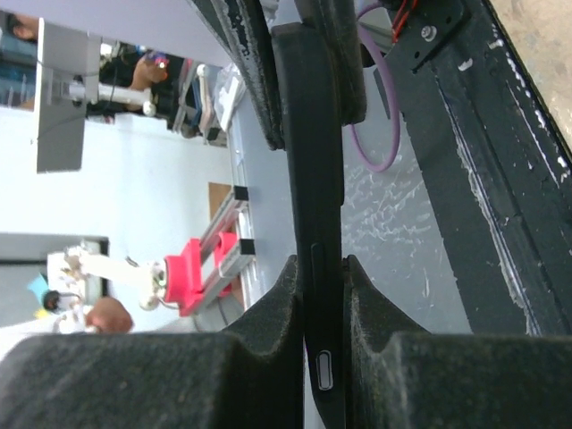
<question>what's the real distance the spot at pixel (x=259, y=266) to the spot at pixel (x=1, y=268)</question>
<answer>3000 mm.</answer>
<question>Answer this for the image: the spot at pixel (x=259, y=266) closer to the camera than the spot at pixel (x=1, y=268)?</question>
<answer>Yes.</answer>
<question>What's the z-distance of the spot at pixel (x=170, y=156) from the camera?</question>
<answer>3447 mm.</answer>
